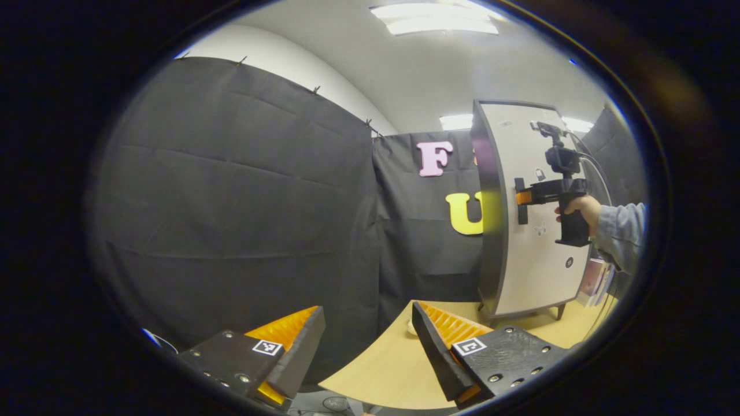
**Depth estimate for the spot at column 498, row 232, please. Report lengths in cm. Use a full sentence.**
Along the camera's viewing axis, the spot at column 498, row 232 is 43.5 centimetres out.

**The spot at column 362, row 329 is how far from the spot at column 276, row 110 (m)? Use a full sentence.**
A straight line from the spot at column 276, row 110 to the spot at column 362, row 329 would be 1.289 metres long.

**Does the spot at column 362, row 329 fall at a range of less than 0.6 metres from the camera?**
no

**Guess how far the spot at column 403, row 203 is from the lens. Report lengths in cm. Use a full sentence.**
Measured from the camera, the spot at column 403, row 203 is 108.9 centimetres away.

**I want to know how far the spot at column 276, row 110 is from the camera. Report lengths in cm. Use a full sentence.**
Measured from the camera, the spot at column 276, row 110 is 58.8 centimetres away.

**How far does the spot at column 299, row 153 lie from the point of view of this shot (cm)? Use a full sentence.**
In camera coordinates, the spot at column 299, row 153 has a depth of 70.3 centimetres.

